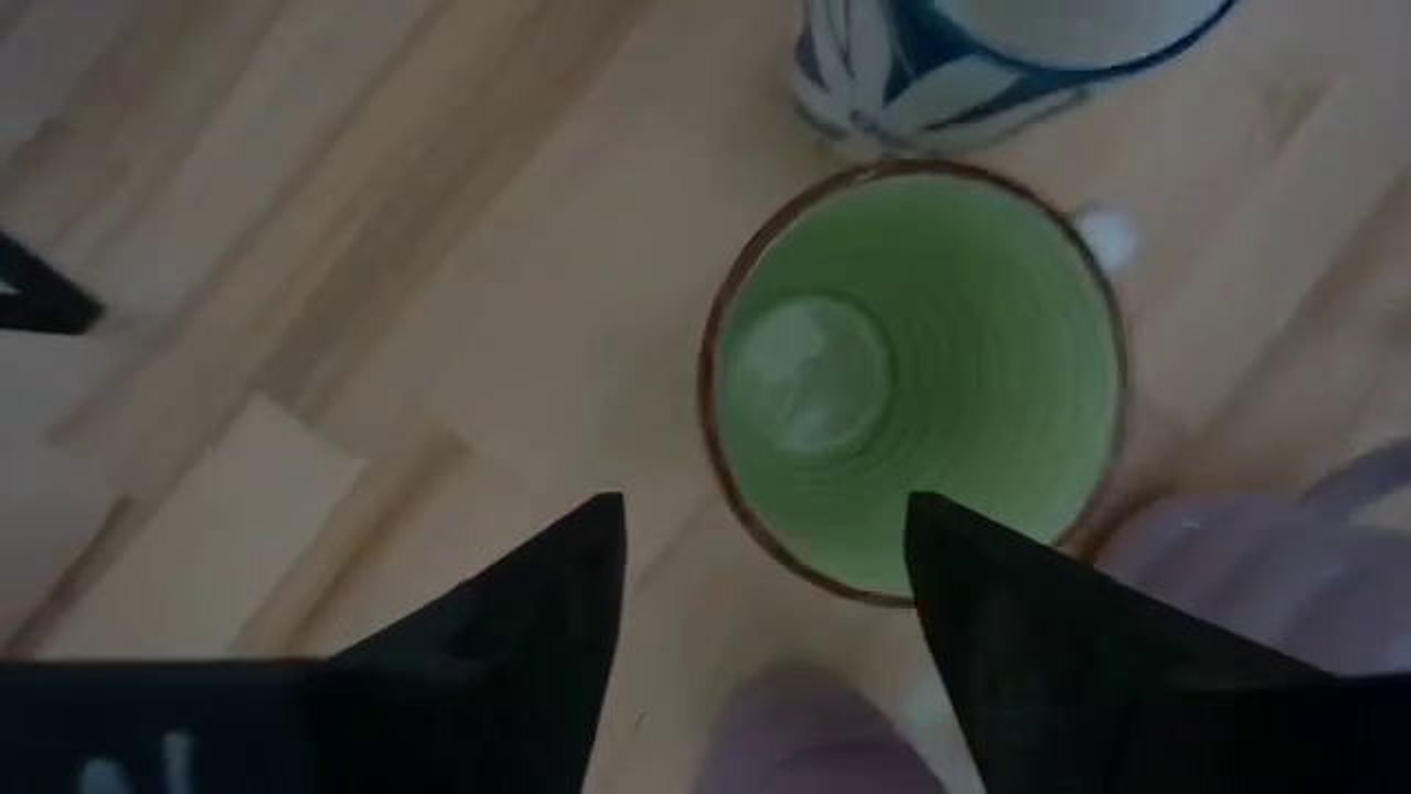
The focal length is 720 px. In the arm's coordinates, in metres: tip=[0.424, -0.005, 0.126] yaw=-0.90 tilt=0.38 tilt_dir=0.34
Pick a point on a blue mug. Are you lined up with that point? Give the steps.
Blue mug: pixel (929, 76)
Where the gripper would land: (742, 503)
Offset right in the picture ~ 0.041 m
Offset up in the picture ~ 0.087 m
Picture right, in the arm's axes = (cos(yaw), sin(yaw)) = (cos(-0.90), sin(-0.90)) = (0.622, -0.783)
Picture up, in the arm's axes = (-sin(yaw), cos(yaw)) = (0.783, 0.622)
Move = offset right * picture right + offset up * picture up = 0.041 * (0.622, -0.783) + 0.087 * (0.783, 0.622) = (0.094, 0.022) m
Goal = tip + move = (0.424, -0.005) + (0.094, 0.022) = (0.518, 0.017) m
Distance to move = sqrt(0.094**2 + 0.022**2) = 0.097 m
Lined up (within 0.02 m)? 0.097 >= 0.02, so no
